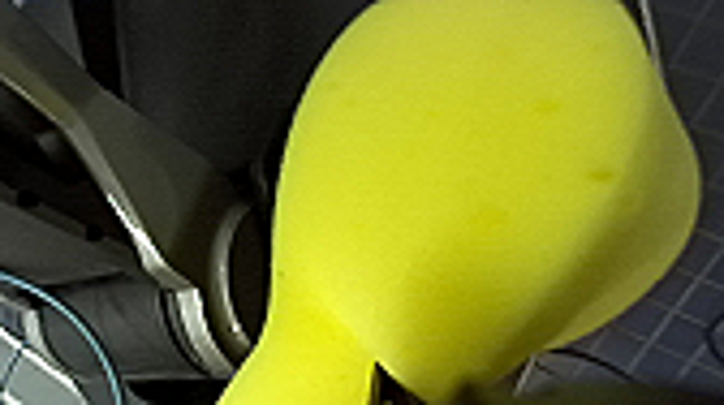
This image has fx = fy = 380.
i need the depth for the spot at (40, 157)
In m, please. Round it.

0.18 m

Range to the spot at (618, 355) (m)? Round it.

0.53 m

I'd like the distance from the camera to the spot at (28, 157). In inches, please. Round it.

7 in

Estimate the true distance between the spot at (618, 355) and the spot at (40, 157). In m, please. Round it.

0.67 m

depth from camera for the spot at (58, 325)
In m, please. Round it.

0.25 m

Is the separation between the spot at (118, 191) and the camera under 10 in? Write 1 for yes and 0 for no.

1

